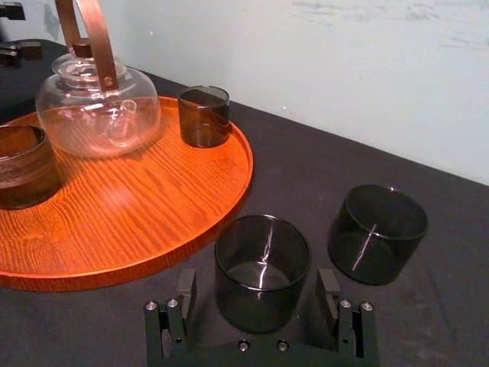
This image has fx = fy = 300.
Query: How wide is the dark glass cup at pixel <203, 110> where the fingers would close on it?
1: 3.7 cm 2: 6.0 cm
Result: 2
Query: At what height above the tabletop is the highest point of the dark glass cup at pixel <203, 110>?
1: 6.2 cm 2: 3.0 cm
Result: 1
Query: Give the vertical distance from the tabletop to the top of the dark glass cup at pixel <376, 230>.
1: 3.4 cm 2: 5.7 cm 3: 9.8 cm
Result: 2
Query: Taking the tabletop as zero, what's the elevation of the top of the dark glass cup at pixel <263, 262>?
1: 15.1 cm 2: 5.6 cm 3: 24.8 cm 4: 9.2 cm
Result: 2
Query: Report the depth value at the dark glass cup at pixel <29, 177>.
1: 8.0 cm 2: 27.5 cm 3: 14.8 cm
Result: 2
